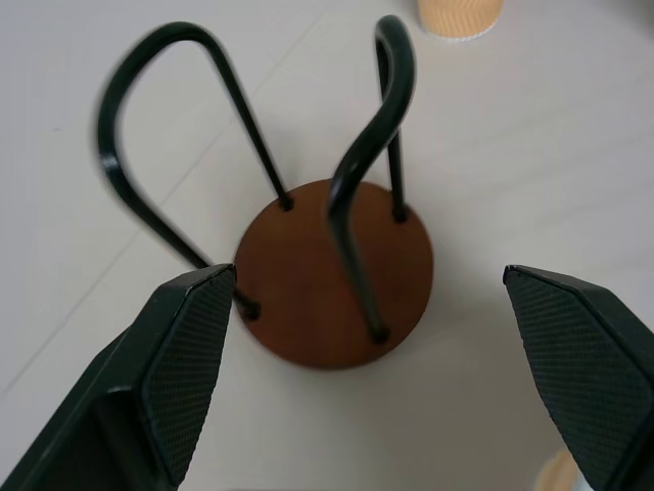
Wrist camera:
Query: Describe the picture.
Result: Between a gripper's open dark jaws, a round brown wooden disc with two bent dark metal loops sticking up from it sits on a pale surface, with parts of tan objects at the edges.
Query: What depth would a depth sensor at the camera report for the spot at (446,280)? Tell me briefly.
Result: Around 20.2 cm.
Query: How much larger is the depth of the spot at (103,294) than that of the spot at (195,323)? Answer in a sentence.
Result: That's about 16.9 cm.
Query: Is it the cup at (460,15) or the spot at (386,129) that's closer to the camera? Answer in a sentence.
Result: The spot at (386,129) is nearer.
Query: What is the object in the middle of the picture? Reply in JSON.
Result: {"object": "round brown wooden disc with two dark bent metal loops"}
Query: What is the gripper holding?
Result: The gripper isn't holding anything; its jaws are open.
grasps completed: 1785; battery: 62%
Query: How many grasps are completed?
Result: 1785 grasps
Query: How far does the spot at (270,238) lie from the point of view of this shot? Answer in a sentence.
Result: The depth is 23.2 cm.
